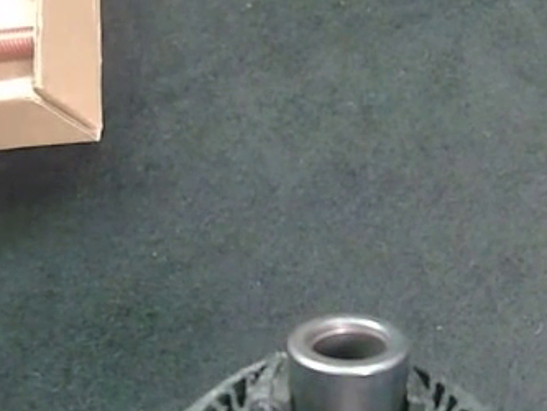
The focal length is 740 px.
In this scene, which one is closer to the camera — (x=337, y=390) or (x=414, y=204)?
(x=337, y=390)

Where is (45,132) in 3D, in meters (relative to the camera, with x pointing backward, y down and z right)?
(-0.262, -0.024, -0.075)

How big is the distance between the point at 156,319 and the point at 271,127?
7.5cm

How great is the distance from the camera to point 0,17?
290 millimetres

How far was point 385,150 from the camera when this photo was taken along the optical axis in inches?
9.66

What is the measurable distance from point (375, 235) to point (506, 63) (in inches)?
2.80

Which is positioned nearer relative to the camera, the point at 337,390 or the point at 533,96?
the point at 337,390

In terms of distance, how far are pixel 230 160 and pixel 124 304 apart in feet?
0.198

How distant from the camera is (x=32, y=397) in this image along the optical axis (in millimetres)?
255

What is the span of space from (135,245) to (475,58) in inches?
5.11

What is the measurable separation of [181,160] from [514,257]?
117mm

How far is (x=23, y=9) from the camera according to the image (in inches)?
11.37

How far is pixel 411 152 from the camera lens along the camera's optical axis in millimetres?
243

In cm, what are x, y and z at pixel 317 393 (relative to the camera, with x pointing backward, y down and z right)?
(-11.7, 3.0, 0.7)

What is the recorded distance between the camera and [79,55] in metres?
0.262

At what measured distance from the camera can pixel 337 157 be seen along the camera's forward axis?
9.80 inches

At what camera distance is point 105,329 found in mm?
255

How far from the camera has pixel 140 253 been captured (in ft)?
0.846

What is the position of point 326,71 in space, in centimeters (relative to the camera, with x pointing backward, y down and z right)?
(-25.7, -4.5, 1.8)

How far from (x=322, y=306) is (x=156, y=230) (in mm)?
63

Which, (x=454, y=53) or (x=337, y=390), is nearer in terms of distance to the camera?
(x=337, y=390)
